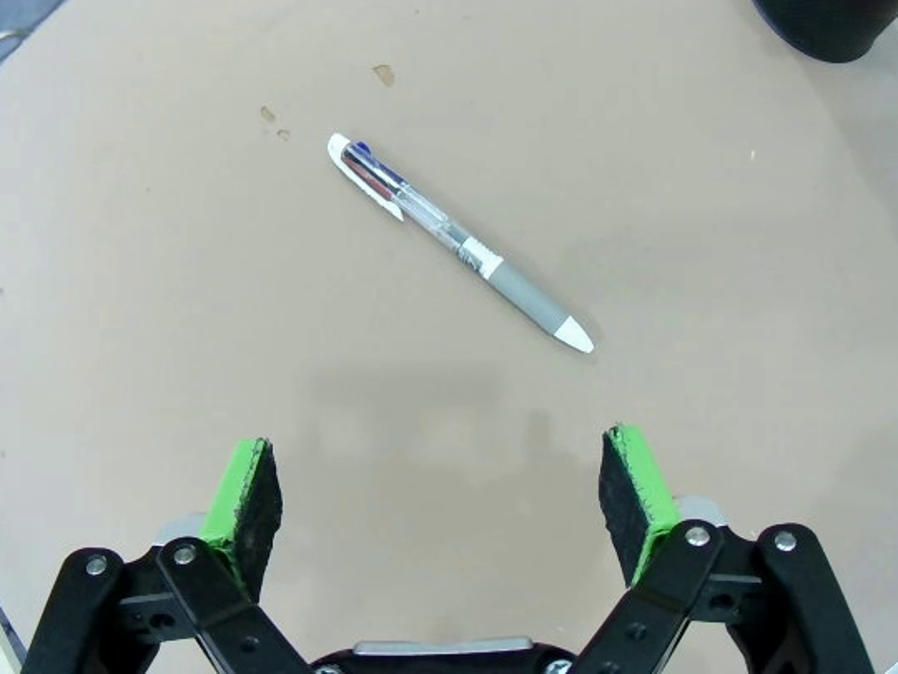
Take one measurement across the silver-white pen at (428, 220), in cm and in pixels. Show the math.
Real span: about 14.1 cm
Edges: (331, 140), (587, 352)
Apparent span = sqrt((587 - 331)^2 + (352 - 140)^2) = 332 px
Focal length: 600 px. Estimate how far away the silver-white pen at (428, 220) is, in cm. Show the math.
Distance = focal length * real span / apparent span = 600 * 14.1 / 332 = 25.5 cm
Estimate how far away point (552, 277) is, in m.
0.244
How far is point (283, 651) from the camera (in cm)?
7.4
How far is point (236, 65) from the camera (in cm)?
27.6
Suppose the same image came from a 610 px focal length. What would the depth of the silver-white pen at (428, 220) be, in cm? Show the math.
Distance = focal length * real span / apparent span = 610 * 14.1 / 332 = 25.9 cm
